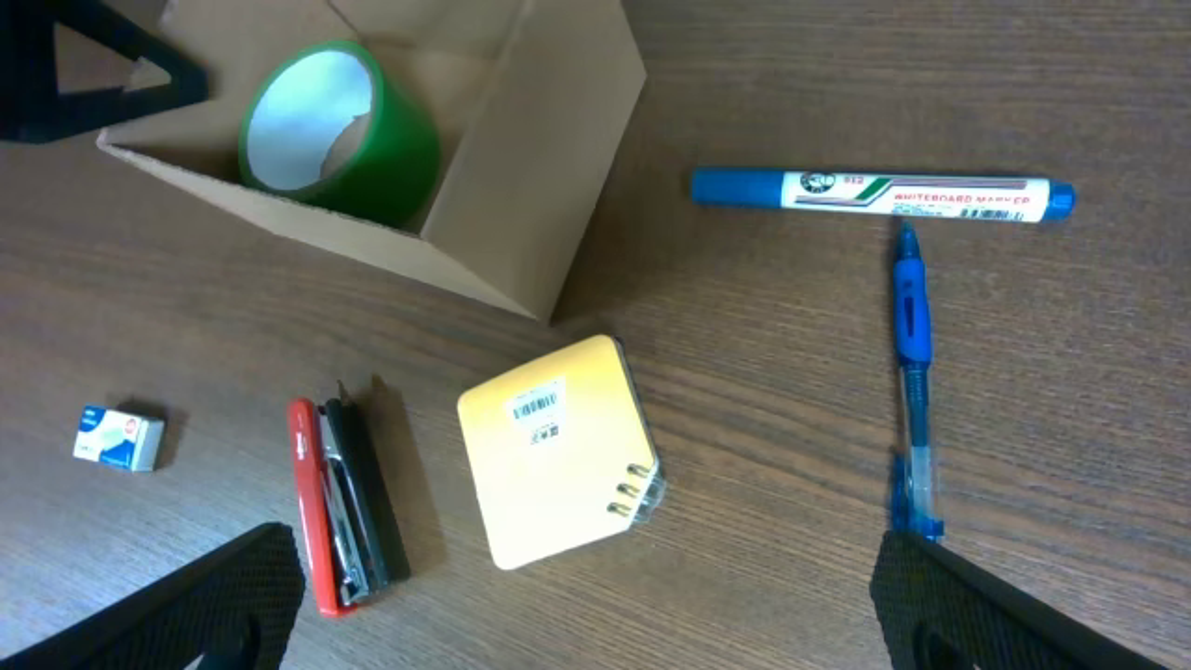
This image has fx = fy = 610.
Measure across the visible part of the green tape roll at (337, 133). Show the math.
Physical size ≈ 9.5 cm
Edge pixels: (253, 100), (438, 155)
Apparent size = √((438 − 253)² + (155 − 100)²) = 193 px
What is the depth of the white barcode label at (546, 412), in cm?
27.1
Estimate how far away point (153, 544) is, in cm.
33.3
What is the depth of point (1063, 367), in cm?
21.4
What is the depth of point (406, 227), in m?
0.32
